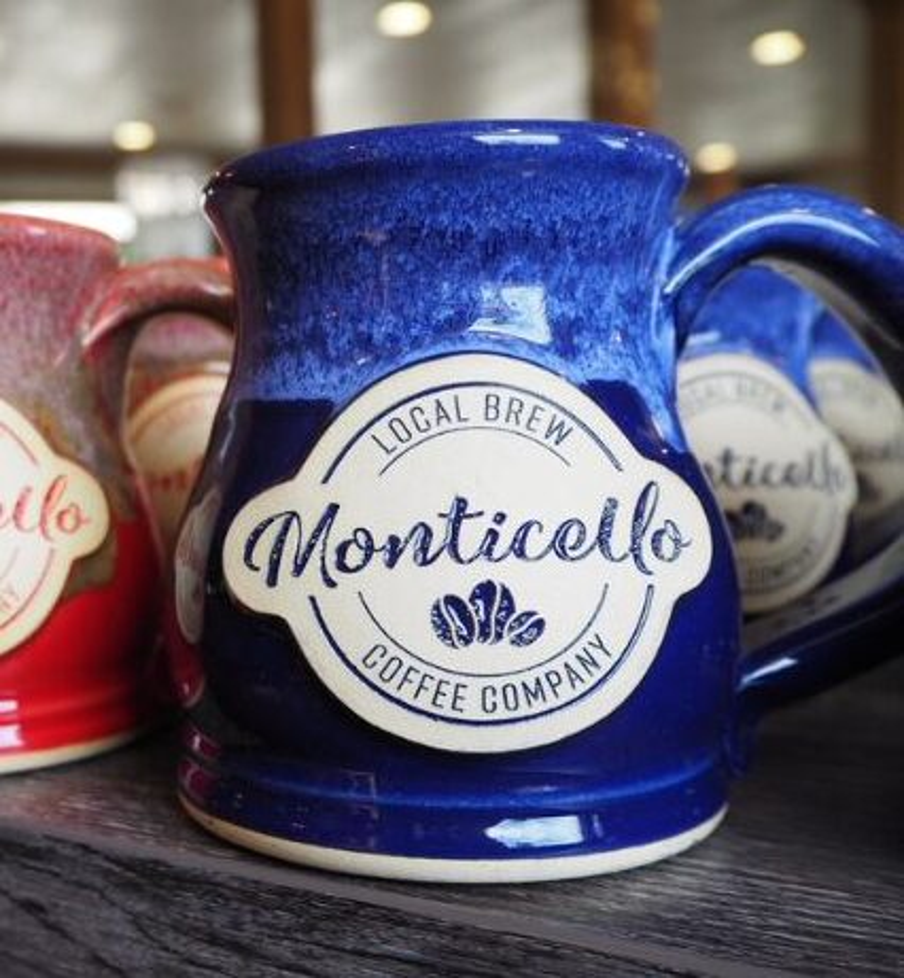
[request] How far away from the viewer does the white logo badge located at (474,554) sit?
[reply] Looks like 36.0 centimetres.
[request] Tell me the distance between the camera and the mug rim located at (446,149).
[reply] Depth: 36.7 centimetres.
[request] Depth ordering question: pixel (798,223) in front of the mug handle located at (143,304) relative to the camera?
[reply] yep
[request] Estimate depth: pixel (249,448).
[reply] The camera is 38.2 centimetres from pixel (249,448).
